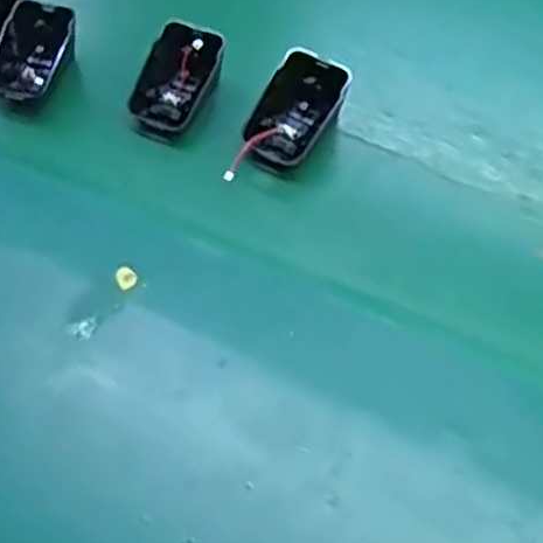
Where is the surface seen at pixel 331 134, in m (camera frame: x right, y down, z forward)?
(0.037, -0.084, 0.491)

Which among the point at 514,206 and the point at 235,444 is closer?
the point at 235,444

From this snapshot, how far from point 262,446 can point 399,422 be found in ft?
0.210

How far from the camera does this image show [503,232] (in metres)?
0.454

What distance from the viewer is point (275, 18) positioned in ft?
2.492

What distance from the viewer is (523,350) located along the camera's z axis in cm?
41.9

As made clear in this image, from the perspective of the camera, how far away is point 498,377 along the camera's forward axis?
40.7 cm

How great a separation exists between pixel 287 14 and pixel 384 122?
318mm

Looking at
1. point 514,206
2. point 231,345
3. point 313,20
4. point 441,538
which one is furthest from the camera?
point 313,20

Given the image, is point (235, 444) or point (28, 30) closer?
point (235, 444)

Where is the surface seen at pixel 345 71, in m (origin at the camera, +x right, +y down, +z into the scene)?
(0.044, -0.117, 0.463)

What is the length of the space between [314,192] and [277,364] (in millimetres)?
110

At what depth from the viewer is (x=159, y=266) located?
0.430 metres

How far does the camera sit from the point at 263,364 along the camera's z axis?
0.405 m

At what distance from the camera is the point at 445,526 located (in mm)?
367

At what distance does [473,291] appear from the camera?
433mm

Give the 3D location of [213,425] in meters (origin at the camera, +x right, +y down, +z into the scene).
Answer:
(-0.028, 0.070, 0.387)

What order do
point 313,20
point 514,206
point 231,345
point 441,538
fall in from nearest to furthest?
point 441,538
point 231,345
point 514,206
point 313,20

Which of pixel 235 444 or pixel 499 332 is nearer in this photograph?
pixel 235 444

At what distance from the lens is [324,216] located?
0.454 metres

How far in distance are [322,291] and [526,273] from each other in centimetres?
10.9

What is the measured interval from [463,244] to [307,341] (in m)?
0.106

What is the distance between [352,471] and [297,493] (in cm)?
2.6
